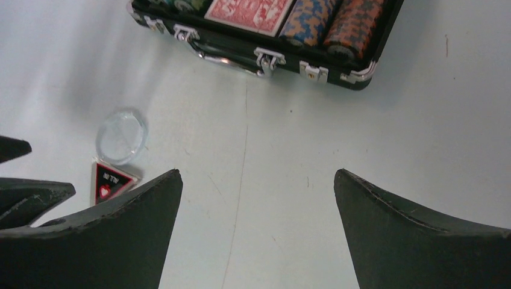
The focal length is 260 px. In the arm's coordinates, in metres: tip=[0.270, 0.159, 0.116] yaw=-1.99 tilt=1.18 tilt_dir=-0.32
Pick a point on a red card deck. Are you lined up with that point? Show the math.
Red card deck: at (254, 15)
Spot straight below the gripper: (285, 194)
Error right in the picture ≈ -0.021 m
Error up in the picture ≈ 0.190 m
Picture right, in the arm's axes = (cos(yaw), sin(yaw)) = (cos(-1.99), sin(-1.99)) = (-0.407, -0.913)
Picture up, in the arm's axes = (-sin(yaw), cos(yaw)) = (0.913, -0.407)
Move = error right × picture right + error up × picture up = -0.021 × (-0.407, -0.913) + 0.190 × (0.913, -0.407) = (0.182, -0.058) m
New position = tip + move = (0.270, 0.159) + (0.182, -0.058) = (0.452, 0.101) m
Length of the move = √(0.182² + (-0.058)²) = 0.191 m
Lined up (within 0.02 m)? 0.191 ≥ 0.02, so no
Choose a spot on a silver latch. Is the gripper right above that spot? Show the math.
Silver latch: at (314, 73)
Spot straight below the gripper: (285, 194)
Error right in the picture ≈ 0.037 m
Error up in the picture ≈ 0.105 m
Picture right, in the arm's axes = (cos(yaw), sin(yaw)) = (cos(-1.99), sin(-1.99)) = (-0.407, -0.913)
Picture up, in the arm's axes = (-sin(yaw), cos(yaw)) = (0.913, -0.407)
Move = error right × picture right + error up × picture up = 0.037 × (-0.407, -0.913) + 0.105 × (0.913, -0.407) = (0.081, -0.077) m
New position = tip + move = (0.270, 0.159) + (0.081, -0.077) = (0.351, 0.082) m
Length of the move = √(0.081² + (-0.077)²) = 0.112 m
Lined up (within 0.02 m)? 0.112 ≥ 0.02, so no
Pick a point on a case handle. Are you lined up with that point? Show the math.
Case handle: at (270, 58)
Spot straight below the gripper: (285, 194)
Error right in the picture ≈ -0.004 m
Error up in the picture ≈ 0.129 m
Picture right, in the arm's axes = (cos(yaw), sin(yaw)) = (cos(-1.99), sin(-1.99)) = (-0.407, -0.913)
Picture up, in the arm's axes = (-sin(yaw), cos(yaw)) = (0.913, -0.407)
Move = error right × picture right + error up × picture up = -0.004 × (-0.407, -0.913) + 0.129 × (0.913, -0.407) = (0.119, -0.049) m
New position = tip + move = (0.270, 0.159) + (0.119, -0.049) = (0.389, 0.110) m
Length of the move = √(0.119² + (-0.049)²) = 0.129 m
Lined up (within 0.02 m)? 0.129 ≥ 0.02, so no
